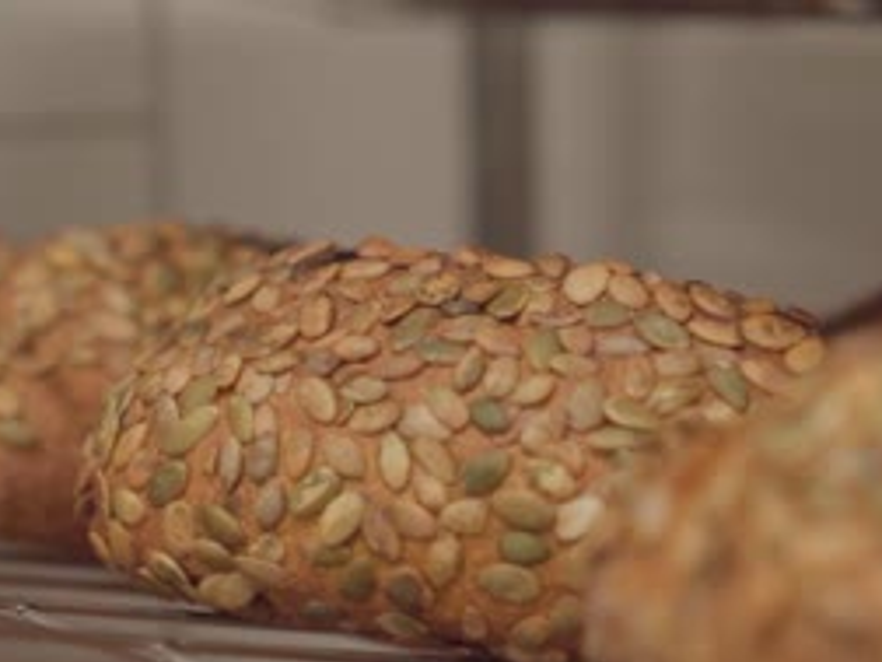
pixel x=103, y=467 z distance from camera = 87.1 centimeters.
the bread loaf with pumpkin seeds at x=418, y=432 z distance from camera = 81.6 centimeters.
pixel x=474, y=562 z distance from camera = 81.0 centimeters.
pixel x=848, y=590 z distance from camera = 66.3 centimeters.
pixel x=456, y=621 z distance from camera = 81.7 centimeters.
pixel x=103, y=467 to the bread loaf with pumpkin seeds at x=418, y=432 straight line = 9.1 centimeters.
